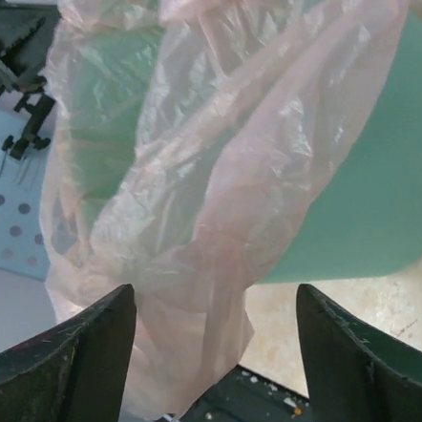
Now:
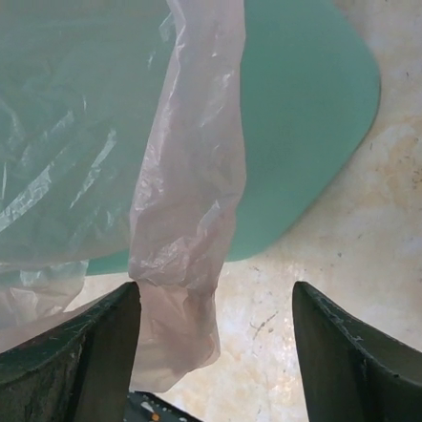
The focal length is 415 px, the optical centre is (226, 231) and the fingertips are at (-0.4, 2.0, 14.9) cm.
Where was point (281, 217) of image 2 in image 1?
[418, 241]
